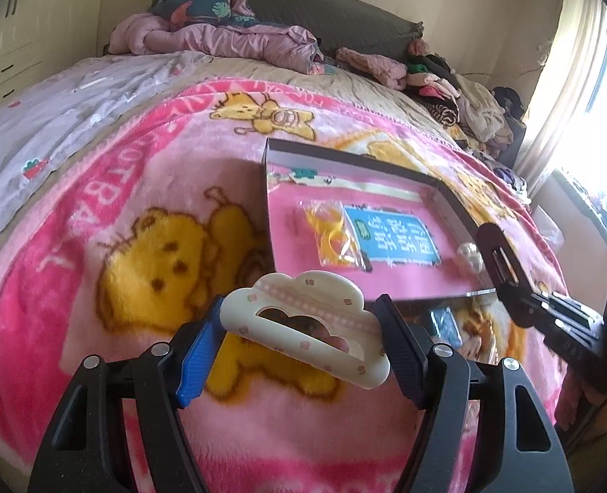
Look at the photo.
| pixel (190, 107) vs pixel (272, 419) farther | pixel (190, 107) |
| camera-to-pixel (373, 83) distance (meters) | 1.266 |
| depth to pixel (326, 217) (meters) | 0.255 |
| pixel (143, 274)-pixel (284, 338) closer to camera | pixel (284, 338) |
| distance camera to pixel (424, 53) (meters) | 1.367 |
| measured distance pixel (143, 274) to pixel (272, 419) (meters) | 0.146 |
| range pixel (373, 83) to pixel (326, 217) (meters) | 1.438 |
